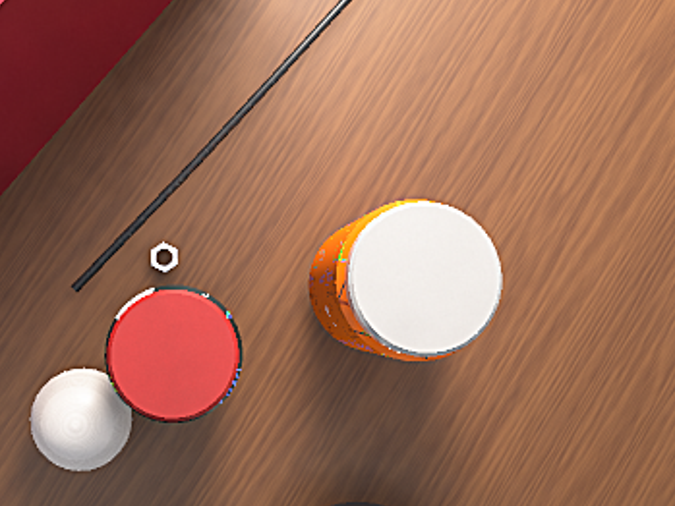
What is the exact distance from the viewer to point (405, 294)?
465 mm

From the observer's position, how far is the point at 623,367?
2.056 feet

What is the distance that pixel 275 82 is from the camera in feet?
1.97

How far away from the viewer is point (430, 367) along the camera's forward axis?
0.61 meters

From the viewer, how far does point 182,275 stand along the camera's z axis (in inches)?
23.15

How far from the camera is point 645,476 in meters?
0.62

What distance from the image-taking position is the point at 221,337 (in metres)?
0.47

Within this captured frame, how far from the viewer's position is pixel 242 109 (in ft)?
1.95

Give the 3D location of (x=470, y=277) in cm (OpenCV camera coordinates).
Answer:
(6.4, 1.2, 47.0)

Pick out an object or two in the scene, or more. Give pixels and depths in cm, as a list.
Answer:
- ball (80,420): 51.7 cm
- jar (173,354): 46.2 cm
